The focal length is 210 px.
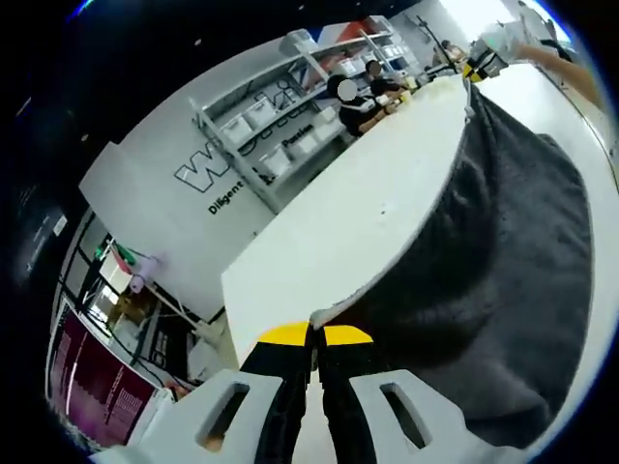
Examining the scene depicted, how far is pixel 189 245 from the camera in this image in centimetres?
215.7

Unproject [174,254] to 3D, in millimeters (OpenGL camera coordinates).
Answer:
(-1661, -271, -2044)

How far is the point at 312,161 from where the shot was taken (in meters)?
2.729

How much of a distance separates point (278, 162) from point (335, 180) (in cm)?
152.6

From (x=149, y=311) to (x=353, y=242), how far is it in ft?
7.970

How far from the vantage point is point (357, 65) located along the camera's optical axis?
2.301m

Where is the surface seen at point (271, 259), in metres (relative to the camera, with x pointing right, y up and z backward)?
(-0.134, -0.088, -0.645)

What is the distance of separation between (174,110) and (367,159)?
2.593 meters

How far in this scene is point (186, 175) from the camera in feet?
6.800

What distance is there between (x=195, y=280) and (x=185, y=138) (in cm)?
177.8

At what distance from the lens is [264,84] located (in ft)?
7.263

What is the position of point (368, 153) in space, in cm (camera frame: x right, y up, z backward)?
(23.6, 34.0, -81.7)

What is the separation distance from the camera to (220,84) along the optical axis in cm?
203.7

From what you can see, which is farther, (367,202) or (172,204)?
(172,204)

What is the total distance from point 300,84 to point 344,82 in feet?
5.013

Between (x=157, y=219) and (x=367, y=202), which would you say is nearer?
(x=367, y=202)

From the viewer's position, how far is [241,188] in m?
2.432

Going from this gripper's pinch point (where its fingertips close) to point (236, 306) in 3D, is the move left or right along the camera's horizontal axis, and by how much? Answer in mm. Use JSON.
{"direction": "left", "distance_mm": 229}

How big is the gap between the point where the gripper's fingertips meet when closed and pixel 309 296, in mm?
294

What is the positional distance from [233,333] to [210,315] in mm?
2309

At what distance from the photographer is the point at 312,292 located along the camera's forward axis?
1.332 ft

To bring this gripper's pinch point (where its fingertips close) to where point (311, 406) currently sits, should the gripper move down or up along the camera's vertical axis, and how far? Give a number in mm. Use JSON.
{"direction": "down", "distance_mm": 195}

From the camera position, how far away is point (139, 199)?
1.754m

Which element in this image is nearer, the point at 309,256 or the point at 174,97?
the point at 309,256

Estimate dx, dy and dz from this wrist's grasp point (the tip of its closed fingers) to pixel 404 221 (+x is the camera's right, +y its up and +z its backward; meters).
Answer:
(0.187, 0.071, -0.260)
